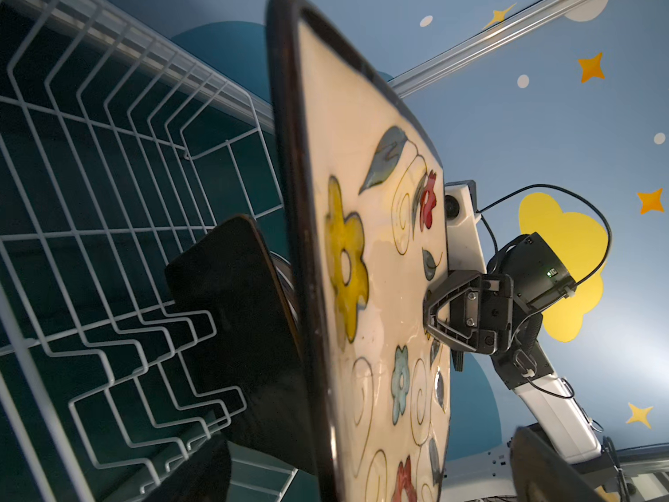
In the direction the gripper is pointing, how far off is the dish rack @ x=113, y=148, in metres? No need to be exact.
About 0.29 metres, forward only.
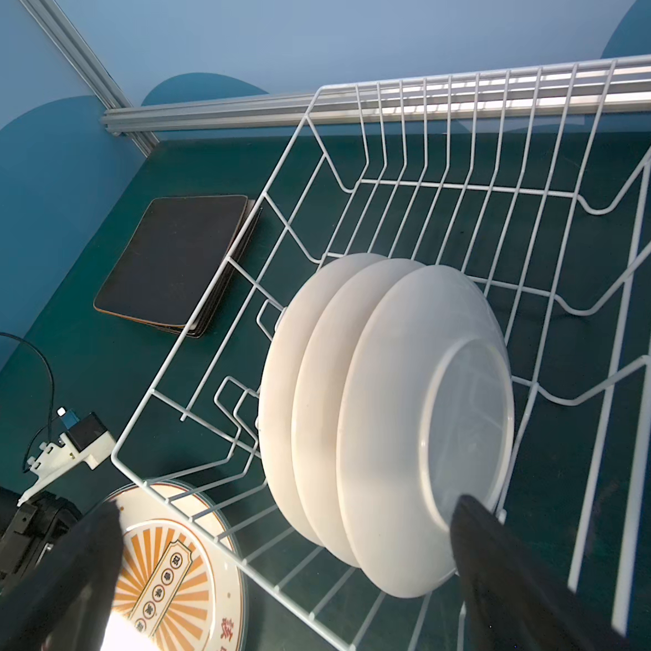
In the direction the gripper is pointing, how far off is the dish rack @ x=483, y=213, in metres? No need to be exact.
About 0.34 metres, forward only.
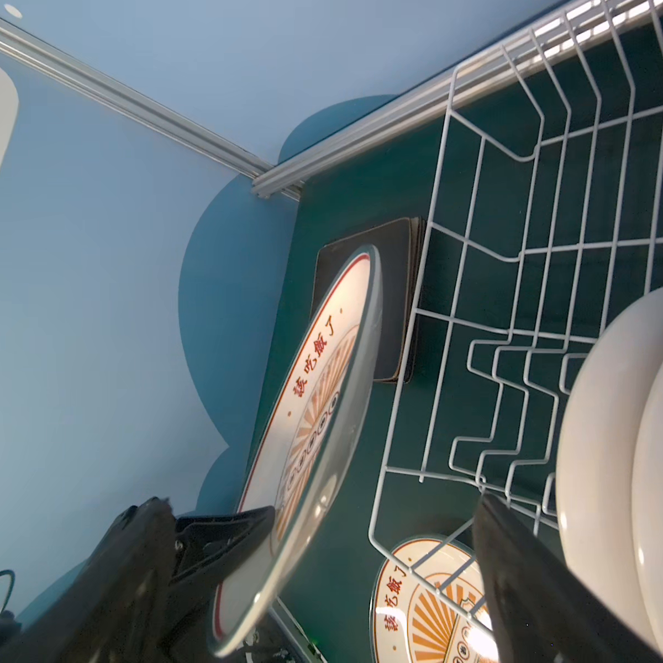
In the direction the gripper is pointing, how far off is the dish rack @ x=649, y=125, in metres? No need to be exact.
About 0.29 metres, forward only.
